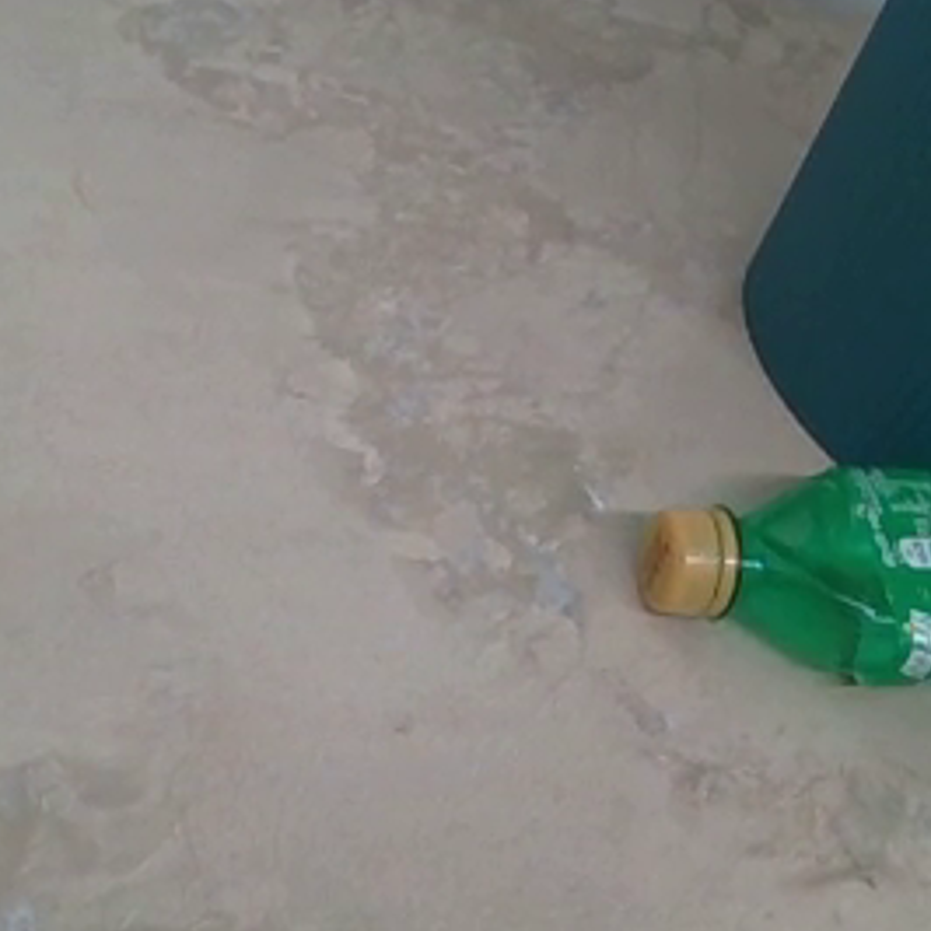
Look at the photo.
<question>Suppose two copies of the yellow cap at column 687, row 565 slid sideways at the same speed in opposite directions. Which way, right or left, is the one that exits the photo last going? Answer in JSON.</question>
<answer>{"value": "left"}</answer>
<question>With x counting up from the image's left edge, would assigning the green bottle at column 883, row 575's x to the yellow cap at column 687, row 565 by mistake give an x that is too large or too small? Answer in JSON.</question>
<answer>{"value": "too large"}</answer>
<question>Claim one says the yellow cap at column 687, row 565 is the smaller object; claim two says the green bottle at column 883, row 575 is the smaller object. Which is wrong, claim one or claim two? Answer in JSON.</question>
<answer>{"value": "claim two"}</answer>
